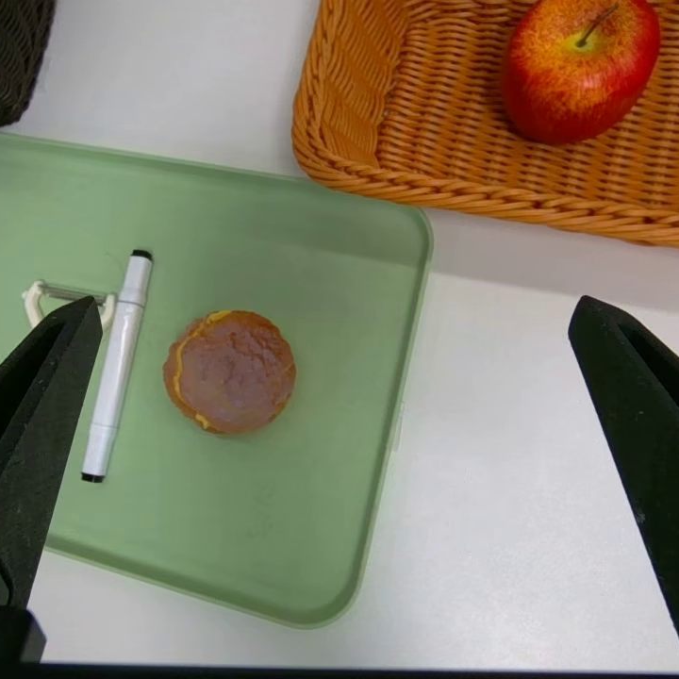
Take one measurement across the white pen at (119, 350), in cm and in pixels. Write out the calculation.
True span ≈ 15.4 cm
Edge pixels: (91, 482), (142, 250)
Apparent span = √((142 − 91)² + (482 − 250)²) = 238 px
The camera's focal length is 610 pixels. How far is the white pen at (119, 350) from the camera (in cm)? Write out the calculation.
Depth = focal length × true span / apparent span = 610 × 15.4 / 238 = 39.5 cm
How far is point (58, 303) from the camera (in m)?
0.426
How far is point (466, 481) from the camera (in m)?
0.361
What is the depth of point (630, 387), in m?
0.093
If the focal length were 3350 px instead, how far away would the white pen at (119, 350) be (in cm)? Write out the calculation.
Depth = focal length × true span / apparent span = 3350 × 15.4 / 238 = 216.8 cm
